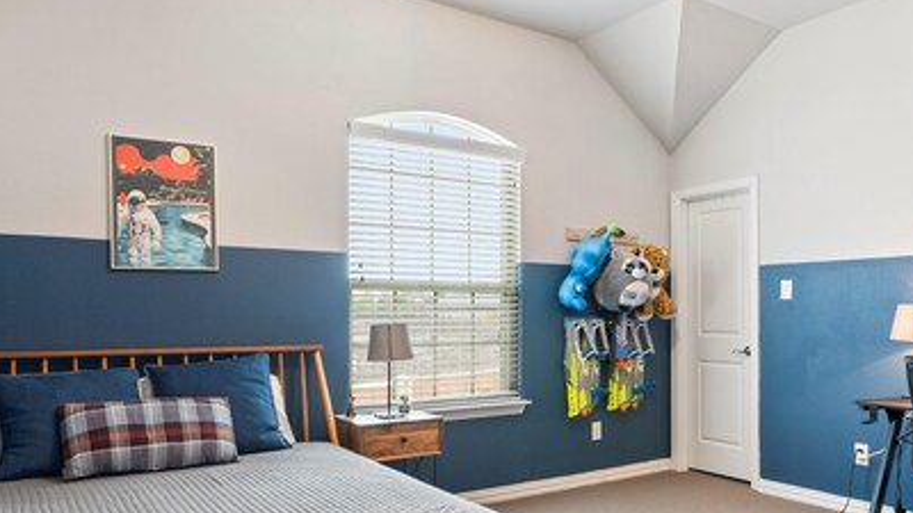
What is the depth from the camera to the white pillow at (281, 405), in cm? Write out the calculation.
Opposite edges: (272, 374), (290, 445)
Real span across the view ≈ 33.8 cm
Span in pixels = sqrt((290 - 272)^2 + (445 - 374)^2) = 73 px
Focal length ≈ 720 px
Depth = focal length * real span / span in pixels = 720 * 33.8 / 73 = 333.4 cm
